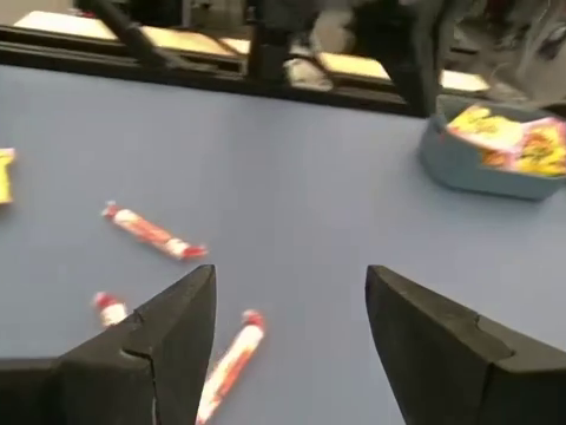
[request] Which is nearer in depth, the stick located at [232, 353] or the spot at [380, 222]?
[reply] the stick located at [232, 353]
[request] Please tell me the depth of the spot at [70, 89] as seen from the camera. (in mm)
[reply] 413 millimeters
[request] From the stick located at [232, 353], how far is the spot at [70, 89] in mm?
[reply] 359 millimeters
